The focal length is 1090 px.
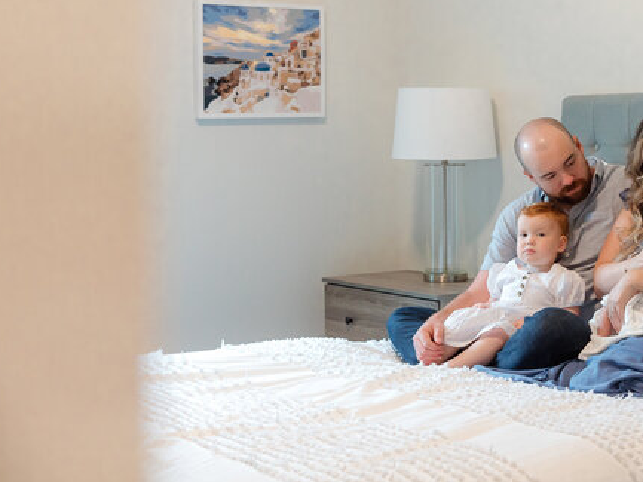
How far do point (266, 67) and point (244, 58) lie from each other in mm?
94

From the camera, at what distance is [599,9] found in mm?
3356

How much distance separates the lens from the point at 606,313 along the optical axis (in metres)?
2.33

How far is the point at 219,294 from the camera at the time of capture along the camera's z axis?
3915mm

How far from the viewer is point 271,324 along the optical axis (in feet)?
13.2

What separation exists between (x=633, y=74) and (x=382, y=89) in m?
1.23

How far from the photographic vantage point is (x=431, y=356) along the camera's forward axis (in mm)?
2409

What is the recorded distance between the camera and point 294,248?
4065 millimetres

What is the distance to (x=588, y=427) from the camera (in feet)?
5.41

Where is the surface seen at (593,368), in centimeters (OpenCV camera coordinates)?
(53, 25, 211)

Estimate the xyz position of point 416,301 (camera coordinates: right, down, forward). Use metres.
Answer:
(0.31, 0.20, 3.52)

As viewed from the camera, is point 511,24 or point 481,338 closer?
point 481,338

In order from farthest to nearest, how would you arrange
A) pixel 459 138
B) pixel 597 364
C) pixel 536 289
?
1. pixel 459 138
2. pixel 536 289
3. pixel 597 364

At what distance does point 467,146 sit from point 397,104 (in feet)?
1.43

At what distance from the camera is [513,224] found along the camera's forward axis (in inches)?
108

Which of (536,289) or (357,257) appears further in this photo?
(357,257)

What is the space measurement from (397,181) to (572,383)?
2.26 m

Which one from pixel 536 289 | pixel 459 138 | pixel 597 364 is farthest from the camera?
pixel 459 138

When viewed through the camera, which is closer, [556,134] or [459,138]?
[556,134]

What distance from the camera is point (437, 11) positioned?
13.4ft

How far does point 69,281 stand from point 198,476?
44.1 inches

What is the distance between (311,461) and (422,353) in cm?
92

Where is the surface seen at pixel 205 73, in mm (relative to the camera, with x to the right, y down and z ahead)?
(-396, -579, 3849)
